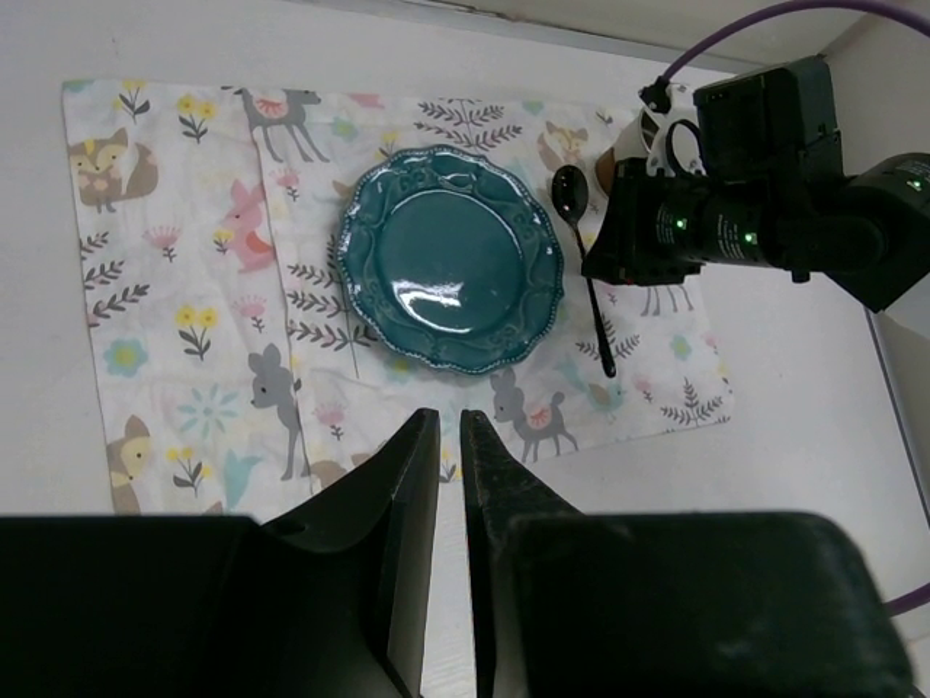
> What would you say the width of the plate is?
roughly 19.7 cm
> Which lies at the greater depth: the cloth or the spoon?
The spoon, it's more distant.
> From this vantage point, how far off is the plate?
It's roughly 49.5 cm from the lens.
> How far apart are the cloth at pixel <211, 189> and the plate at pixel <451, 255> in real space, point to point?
Around 19.7 cm.
